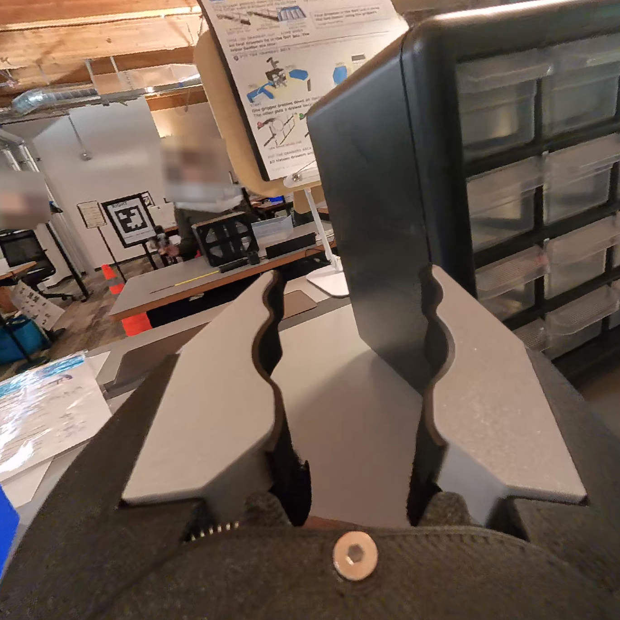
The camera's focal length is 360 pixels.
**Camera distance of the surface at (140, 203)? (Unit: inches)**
103.0 inches or so.

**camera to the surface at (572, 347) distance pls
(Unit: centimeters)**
Somewhere near 22.8 centimeters.

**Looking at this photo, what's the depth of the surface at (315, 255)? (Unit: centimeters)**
Estimated at 183.2 centimeters.

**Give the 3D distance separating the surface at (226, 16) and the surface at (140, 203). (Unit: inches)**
Roughly 91.9 inches.

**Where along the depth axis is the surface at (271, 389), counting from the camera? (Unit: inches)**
3.3 inches, roughly.

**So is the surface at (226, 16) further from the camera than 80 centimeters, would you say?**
no

